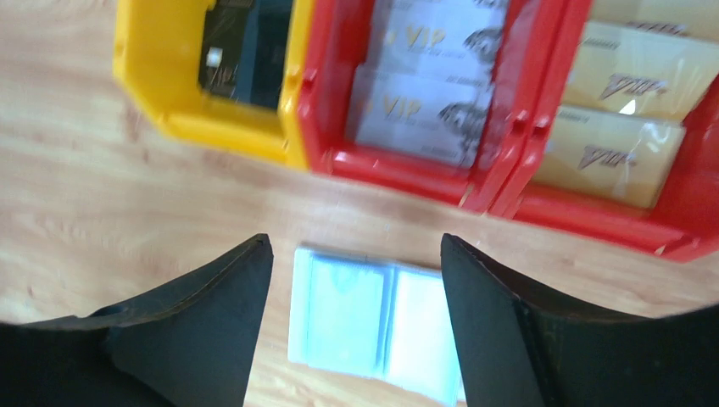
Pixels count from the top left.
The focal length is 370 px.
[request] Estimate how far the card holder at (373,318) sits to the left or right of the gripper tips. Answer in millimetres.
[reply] 20 millimetres to the right
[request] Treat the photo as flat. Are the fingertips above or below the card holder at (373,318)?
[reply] above
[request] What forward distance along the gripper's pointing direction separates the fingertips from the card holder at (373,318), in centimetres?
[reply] 3.1 centimetres
